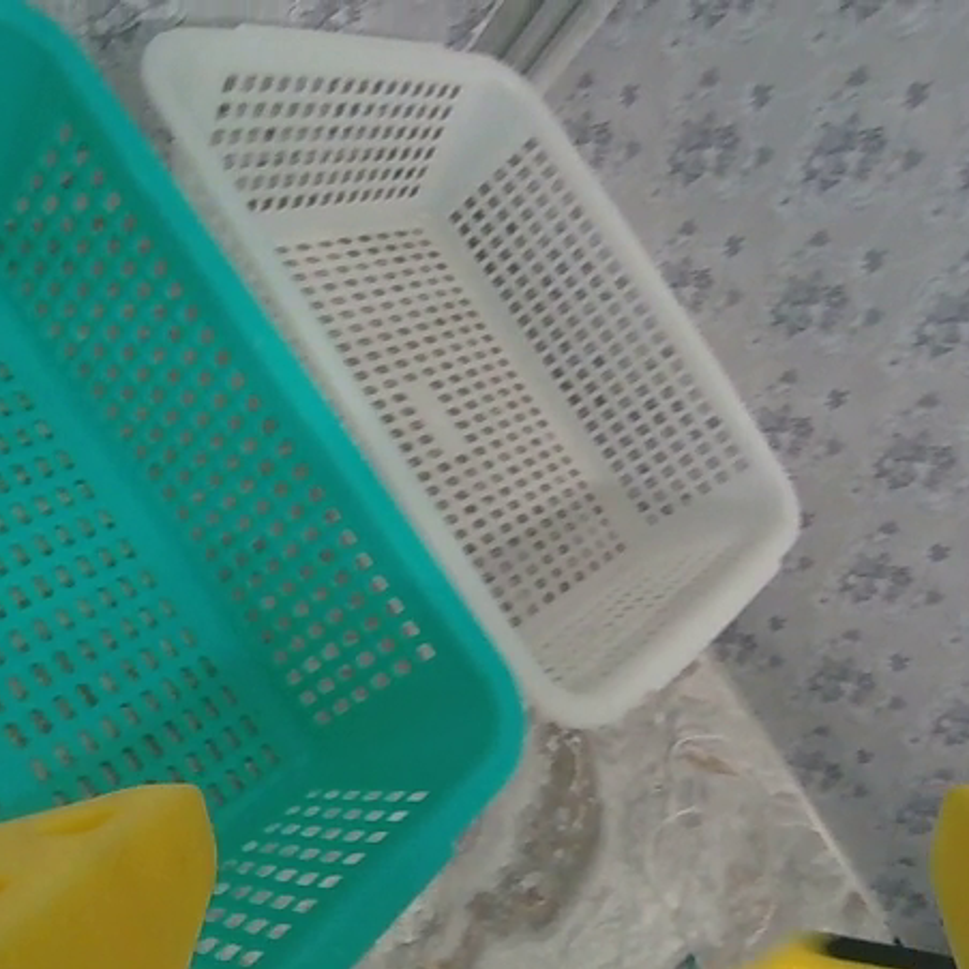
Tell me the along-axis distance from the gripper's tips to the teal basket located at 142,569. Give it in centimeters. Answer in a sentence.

Measured along the approach axis, the fingertips are short of the teal basket located at 142,569 by 23.8 cm.

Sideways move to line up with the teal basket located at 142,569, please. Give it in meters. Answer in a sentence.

The side offset from the fingertips to the teal basket located at 142,569 works out to 0.180 m left.

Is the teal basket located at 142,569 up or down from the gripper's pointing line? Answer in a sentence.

In the gripper's frame, the vertical direction toward the teal basket located at 142,569 is down.

